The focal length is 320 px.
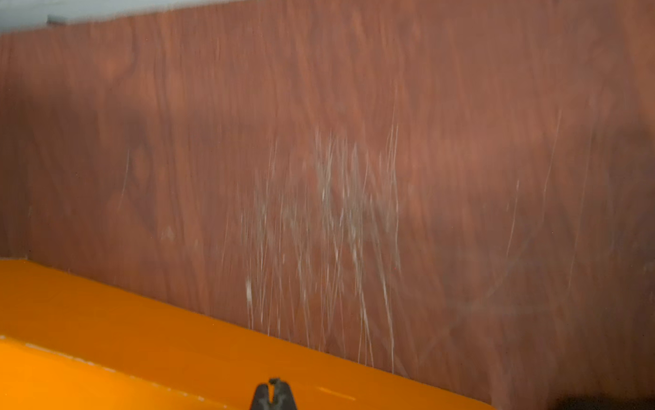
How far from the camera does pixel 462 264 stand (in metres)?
0.237

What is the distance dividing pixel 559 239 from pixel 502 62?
12.8 cm

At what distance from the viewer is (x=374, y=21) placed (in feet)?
0.842

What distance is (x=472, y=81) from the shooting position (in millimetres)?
262

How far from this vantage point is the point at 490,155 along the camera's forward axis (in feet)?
0.835

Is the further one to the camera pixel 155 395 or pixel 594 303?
pixel 594 303

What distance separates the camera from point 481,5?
27.4cm

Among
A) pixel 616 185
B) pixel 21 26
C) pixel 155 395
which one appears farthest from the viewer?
pixel 616 185

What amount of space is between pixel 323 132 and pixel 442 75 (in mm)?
99

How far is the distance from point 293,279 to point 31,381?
0.144 metres

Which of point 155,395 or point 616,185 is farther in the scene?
point 616,185

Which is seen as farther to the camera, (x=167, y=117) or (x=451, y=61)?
(x=451, y=61)

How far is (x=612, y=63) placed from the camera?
284 mm

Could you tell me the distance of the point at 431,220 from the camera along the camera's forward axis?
238 mm

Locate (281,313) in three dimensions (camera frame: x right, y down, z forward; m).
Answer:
(-0.032, 0.068, 0.209)

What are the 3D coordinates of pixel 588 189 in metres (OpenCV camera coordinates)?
(0.183, -0.009, 0.263)

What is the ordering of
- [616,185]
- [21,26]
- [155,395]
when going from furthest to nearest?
[616,185] → [21,26] → [155,395]

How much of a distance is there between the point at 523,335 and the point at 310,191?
171 millimetres

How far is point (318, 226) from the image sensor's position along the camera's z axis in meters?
0.223

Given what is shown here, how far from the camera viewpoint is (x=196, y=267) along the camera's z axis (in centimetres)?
20.3

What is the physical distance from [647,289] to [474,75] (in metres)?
0.183

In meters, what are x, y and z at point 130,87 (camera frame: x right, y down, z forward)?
(-0.143, -0.079, 0.214)

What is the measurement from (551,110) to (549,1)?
3.24 inches
